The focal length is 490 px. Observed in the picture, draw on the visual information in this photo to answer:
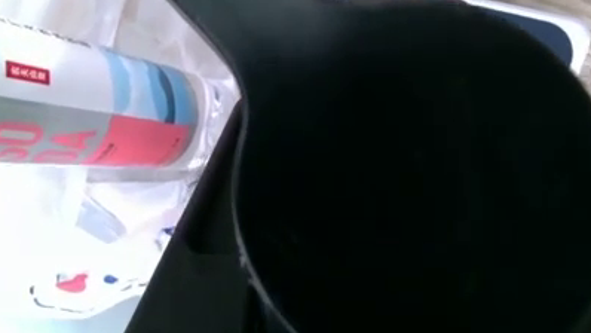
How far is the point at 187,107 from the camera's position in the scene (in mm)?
240

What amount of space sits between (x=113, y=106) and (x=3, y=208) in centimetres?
10.0

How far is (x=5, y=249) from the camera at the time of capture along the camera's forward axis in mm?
234

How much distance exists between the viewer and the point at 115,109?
0.658 feet

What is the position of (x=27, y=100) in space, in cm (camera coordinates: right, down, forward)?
(-9.2, -2.3, 16.7)

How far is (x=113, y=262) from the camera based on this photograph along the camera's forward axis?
206 mm

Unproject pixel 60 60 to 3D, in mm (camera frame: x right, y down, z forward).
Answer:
(-88, -40, 179)

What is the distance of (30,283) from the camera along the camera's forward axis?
0.213 m

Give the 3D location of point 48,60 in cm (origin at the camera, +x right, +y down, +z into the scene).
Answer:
(-9.0, -3.9, 17.4)

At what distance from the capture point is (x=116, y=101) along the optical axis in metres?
0.201

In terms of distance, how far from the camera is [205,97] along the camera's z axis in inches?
10.08

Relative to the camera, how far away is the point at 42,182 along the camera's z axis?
0.890ft

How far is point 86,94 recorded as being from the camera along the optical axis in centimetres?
18.8

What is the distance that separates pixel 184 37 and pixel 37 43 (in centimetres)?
12.8
